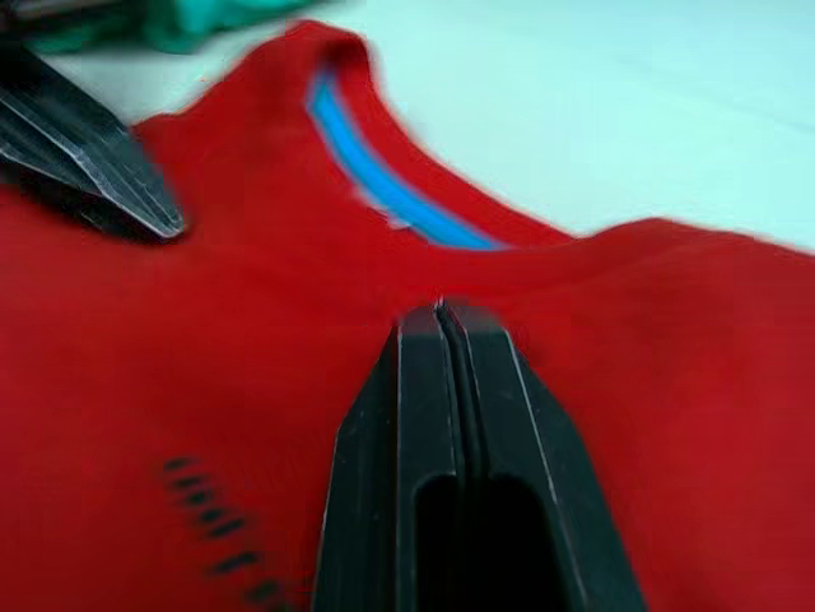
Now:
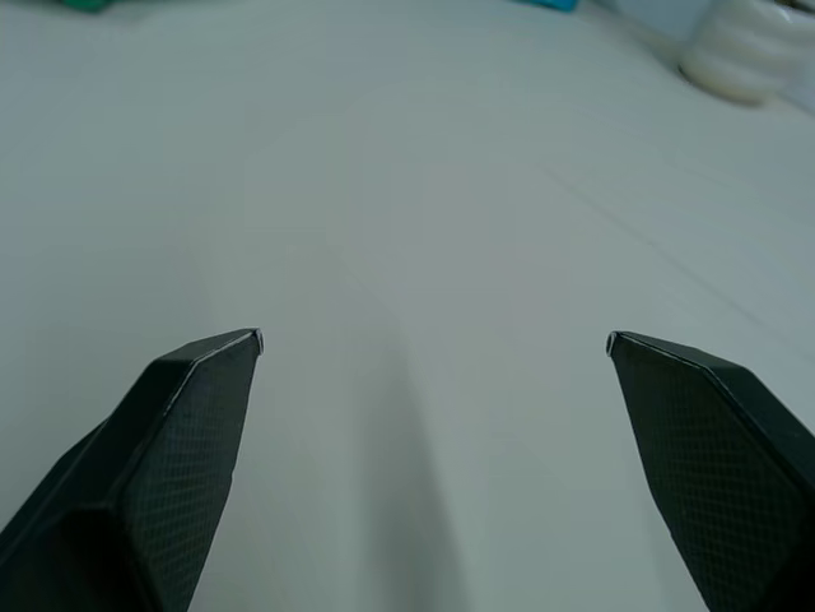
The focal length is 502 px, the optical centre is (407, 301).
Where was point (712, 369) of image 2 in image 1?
on the gripper
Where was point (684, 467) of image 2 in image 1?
on the gripper
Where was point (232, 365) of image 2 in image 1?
on the gripper
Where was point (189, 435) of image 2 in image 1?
on the gripper
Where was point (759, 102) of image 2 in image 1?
out of view
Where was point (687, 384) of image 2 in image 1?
on the gripper
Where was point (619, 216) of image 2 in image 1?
out of view
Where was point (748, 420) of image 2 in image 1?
on the gripper
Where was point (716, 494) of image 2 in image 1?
on the gripper
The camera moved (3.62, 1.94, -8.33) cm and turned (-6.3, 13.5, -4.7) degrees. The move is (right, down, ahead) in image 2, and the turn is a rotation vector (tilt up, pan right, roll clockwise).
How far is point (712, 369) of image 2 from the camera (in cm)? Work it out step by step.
In image 1: it moves with the camera, so can't triangulate
Estimated depth ≈ 7.1 cm
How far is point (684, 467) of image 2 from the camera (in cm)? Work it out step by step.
In image 1: it moves with the camera, so can't triangulate
Estimated depth ≈ 7.5 cm
